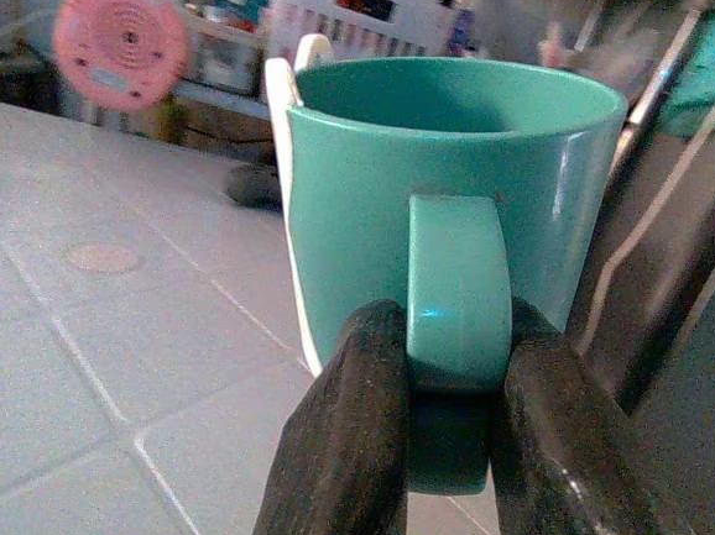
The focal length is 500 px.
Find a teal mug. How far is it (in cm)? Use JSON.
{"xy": [443, 178], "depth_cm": 8.8}
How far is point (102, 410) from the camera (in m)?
0.24
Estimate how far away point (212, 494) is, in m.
0.22
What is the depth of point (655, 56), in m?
0.77
